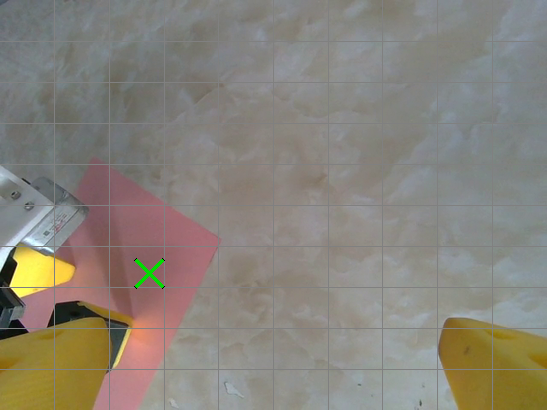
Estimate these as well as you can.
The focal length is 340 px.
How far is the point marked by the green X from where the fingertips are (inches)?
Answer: 8.5 inches.
